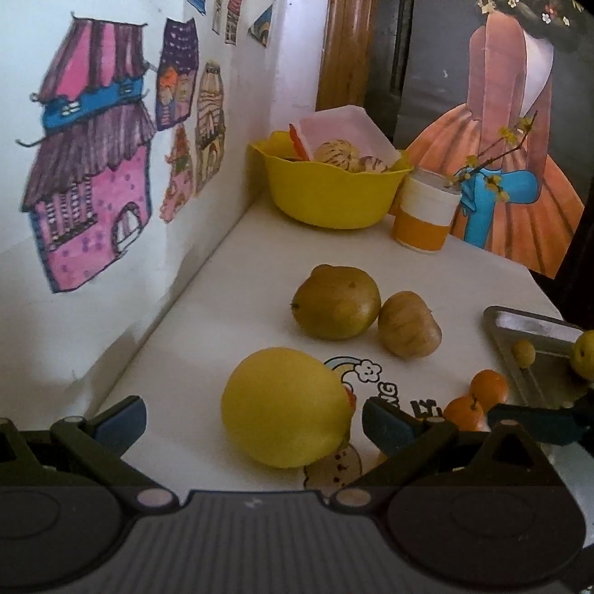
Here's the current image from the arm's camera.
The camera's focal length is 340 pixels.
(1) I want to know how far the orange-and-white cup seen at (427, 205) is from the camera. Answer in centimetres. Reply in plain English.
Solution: The orange-and-white cup seen at (427, 205) appears at a camera distance of 37.9 cm.
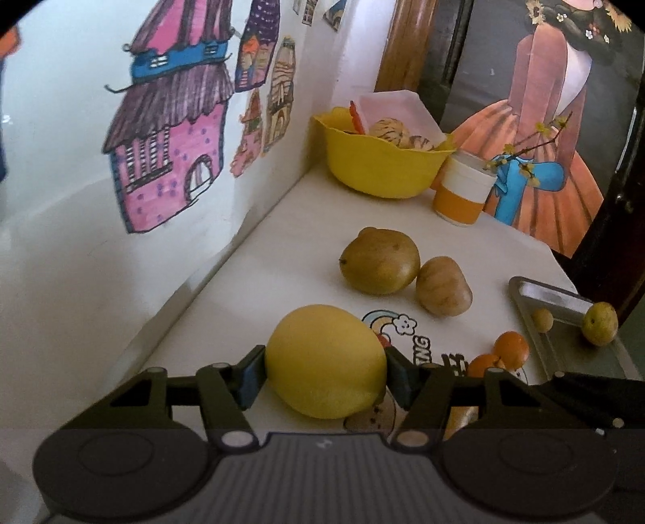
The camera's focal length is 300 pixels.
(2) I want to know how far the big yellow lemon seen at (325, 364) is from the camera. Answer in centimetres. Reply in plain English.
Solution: The big yellow lemon seen at (325, 364) appears at a camera distance of 12.3 cm.
